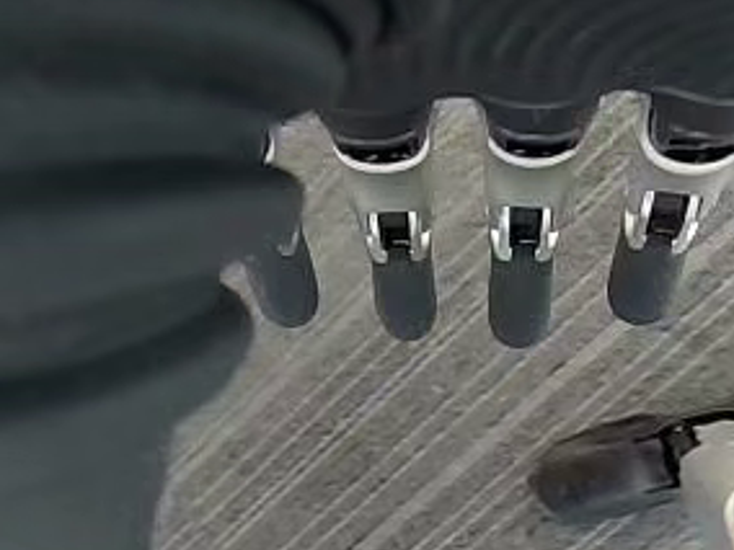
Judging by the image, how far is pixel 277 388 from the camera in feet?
2.202

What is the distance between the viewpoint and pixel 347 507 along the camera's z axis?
0.645 m

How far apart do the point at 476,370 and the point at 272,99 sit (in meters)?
0.572

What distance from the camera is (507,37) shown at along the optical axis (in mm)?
85

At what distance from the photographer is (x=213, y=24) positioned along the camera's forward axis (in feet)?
0.177

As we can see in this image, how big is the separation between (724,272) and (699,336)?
0.158 feet

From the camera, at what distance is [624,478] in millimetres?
541

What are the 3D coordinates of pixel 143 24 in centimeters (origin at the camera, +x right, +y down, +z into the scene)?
(-1.2, -1.3, 5.0)

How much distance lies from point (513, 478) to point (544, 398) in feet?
0.220

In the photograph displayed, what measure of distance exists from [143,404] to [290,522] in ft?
2.088

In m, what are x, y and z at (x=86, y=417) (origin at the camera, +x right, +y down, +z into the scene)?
(-0.017, 0.009, 0.052)

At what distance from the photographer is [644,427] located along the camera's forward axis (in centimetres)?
55.3

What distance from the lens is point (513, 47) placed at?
0.087m

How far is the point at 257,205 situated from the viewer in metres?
0.063

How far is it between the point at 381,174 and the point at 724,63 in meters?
0.068

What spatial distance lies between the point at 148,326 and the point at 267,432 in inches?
24.90

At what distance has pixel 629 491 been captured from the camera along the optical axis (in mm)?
541

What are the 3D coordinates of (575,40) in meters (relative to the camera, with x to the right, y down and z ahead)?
(0.021, -0.023, 0.086)
